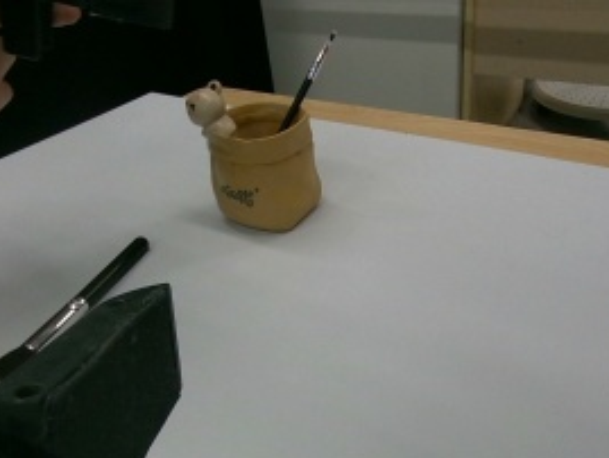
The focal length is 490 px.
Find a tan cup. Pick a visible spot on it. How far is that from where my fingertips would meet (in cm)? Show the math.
Where the fingertips would meet: at (393, 300), depth ≈ 11.2 cm
Tan cup: at (266, 187), depth ≈ 35.3 cm
Ahead = object depth - fingertip depth = 35.3 - 11.2 = 24.1 cm
Right of the fingertips ≈ -7.2 cm
Down from the fingertips ≈ -6.7 cm
Distance = √(ahead² + right² + down²) = √(24.1² + (-7.2)² + (-6.7)²) = 26.0 cm
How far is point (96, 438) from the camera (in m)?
0.07
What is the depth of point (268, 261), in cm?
35.0
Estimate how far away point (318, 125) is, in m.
0.54
